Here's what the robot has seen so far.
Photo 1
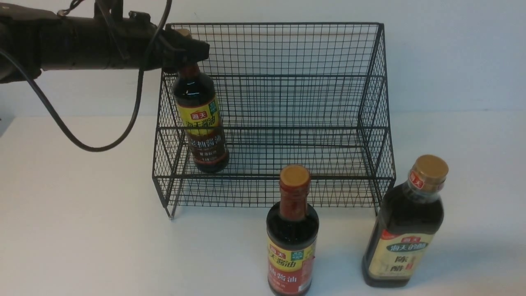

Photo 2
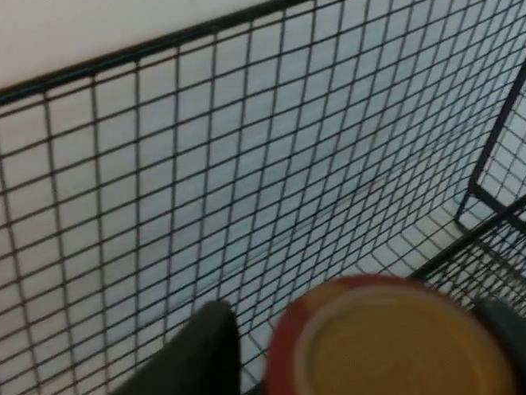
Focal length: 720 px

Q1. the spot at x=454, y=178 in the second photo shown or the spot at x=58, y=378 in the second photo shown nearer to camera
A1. Comparing the spot at x=454, y=178 in the second photo shown and the spot at x=58, y=378 in the second photo shown, the smaller distance from the camera belongs to the spot at x=58, y=378 in the second photo shown.

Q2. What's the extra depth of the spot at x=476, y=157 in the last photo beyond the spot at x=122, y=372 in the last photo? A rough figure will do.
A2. With the spot at x=122, y=372 in the last photo set to zero depth, the spot at x=476, y=157 in the last photo sits at 12 centimeters.

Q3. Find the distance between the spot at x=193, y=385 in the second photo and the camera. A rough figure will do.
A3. From where the picture was taken, the spot at x=193, y=385 in the second photo is about 9 centimeters away.

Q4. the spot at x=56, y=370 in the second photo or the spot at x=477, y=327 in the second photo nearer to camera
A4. For the spot at x=56, y=370 in the second photo versus the spot at x=477, y=327 in the second photo, closer to the camera is the spot at x=477, y=327 in the second photo.

